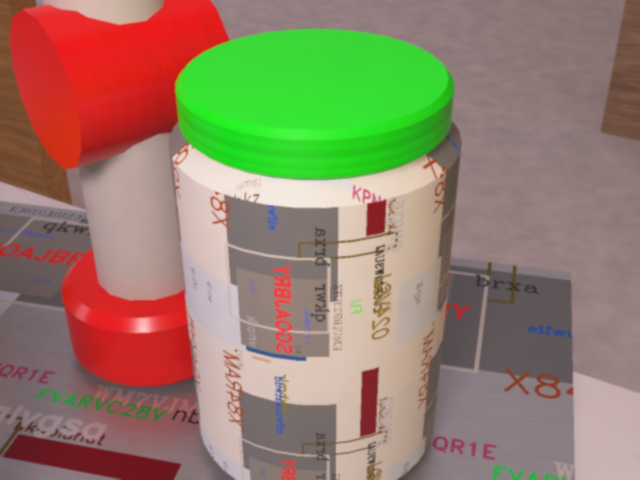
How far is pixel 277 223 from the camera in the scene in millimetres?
231

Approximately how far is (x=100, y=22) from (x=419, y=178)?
12.1cm

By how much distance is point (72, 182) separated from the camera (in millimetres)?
2090

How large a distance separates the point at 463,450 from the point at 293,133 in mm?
154

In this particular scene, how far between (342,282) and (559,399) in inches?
5.59

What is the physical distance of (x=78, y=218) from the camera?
457 millimetres

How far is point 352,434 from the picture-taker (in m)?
0.27

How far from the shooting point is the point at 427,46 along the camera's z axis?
113.51 inches

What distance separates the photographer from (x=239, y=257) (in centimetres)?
24.2

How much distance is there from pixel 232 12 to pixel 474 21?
35.19 inches

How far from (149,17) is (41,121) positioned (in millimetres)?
56

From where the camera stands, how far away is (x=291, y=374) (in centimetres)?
25.9

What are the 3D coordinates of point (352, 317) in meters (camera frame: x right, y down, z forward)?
(0.009, 0.022, 0.248)

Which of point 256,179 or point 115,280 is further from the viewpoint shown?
point 115,280

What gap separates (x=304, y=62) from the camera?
261mm

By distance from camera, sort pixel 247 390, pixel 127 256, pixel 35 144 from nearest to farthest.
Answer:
pixel 247 390 < pixel 127 256 < pixel 35 144

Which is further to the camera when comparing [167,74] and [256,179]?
[167,74]

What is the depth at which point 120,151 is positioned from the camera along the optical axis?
29.9cm

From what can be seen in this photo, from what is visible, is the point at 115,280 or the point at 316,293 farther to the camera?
the point at 115,280

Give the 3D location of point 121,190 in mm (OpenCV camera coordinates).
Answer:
(-72, -18, 310)

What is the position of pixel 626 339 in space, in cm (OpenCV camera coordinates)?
(56.6, 18.4, 157.8)

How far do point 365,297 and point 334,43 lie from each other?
8.5 cm

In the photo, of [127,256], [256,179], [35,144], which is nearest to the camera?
[256,179]
